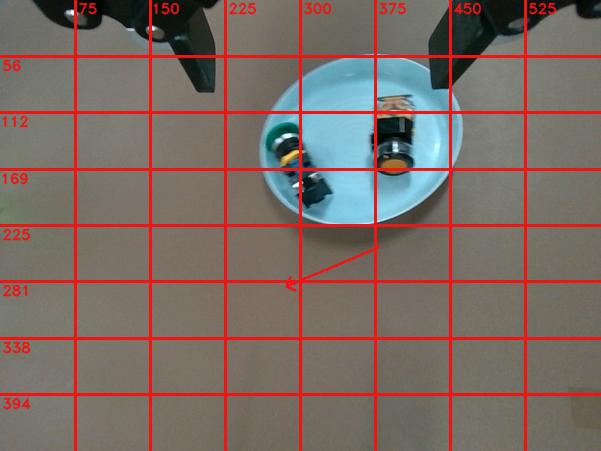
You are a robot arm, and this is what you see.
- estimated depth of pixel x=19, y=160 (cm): 50
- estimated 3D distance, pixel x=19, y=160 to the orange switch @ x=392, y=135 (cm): 50
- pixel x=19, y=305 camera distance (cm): 40
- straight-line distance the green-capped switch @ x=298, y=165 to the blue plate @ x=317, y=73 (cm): 12
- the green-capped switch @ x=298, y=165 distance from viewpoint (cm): 32
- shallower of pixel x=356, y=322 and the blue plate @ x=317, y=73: pixel x=356, y=322
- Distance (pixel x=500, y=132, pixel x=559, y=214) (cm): 9
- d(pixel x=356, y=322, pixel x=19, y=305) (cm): 38
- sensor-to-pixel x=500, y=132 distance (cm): 32
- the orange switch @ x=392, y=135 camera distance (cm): 31
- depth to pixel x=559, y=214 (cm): 28
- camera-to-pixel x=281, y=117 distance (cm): 38
